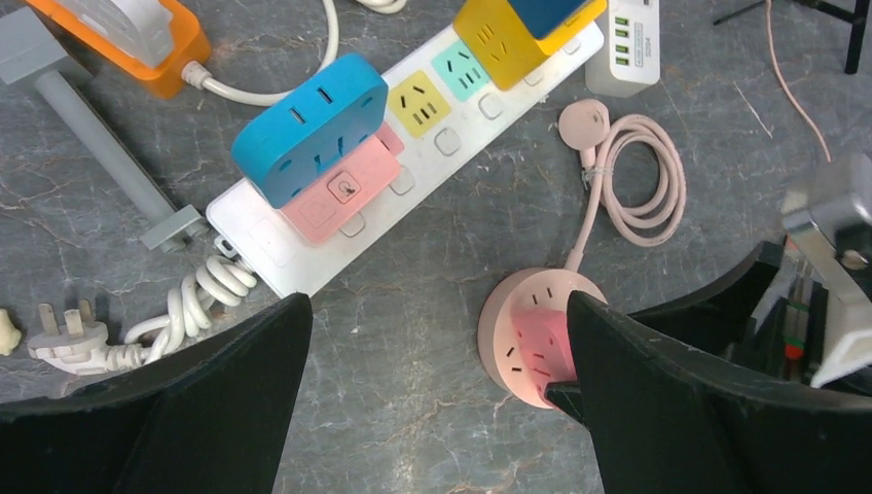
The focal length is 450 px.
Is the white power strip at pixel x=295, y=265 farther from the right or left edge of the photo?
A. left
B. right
B. right
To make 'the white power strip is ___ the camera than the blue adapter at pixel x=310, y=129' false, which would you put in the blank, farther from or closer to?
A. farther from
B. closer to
B. closer to
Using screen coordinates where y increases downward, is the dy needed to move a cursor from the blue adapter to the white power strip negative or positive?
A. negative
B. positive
B. positive
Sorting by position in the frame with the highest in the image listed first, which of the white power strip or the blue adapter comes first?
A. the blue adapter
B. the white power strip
A. the blue adapter
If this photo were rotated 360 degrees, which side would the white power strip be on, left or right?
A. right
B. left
B. left
